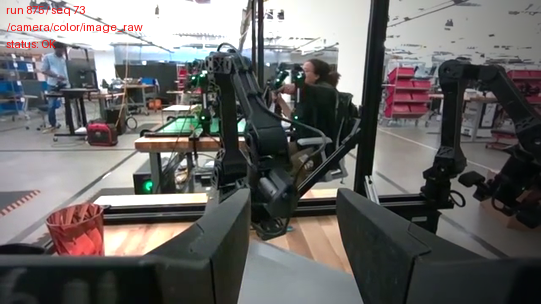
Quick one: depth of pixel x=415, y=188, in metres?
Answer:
About 3.04 m
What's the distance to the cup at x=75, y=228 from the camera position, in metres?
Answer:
About 0.49 m
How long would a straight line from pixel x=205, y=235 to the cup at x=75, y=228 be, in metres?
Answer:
About 0.56 m
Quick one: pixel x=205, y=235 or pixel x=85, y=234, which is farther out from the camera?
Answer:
Pixel x=85, y=234
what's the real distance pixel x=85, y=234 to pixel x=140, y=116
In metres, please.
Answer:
About 5.60 m
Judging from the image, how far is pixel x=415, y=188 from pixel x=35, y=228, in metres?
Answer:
About 3.64 m
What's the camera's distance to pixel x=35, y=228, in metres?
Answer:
About 2.23 m
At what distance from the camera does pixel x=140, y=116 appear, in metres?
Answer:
About 5.53 m
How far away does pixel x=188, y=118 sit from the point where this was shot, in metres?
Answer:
About 2.20 m
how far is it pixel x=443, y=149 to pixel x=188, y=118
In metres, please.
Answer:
About 1.86 m
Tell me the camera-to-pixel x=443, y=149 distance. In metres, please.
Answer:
About 0.78 m
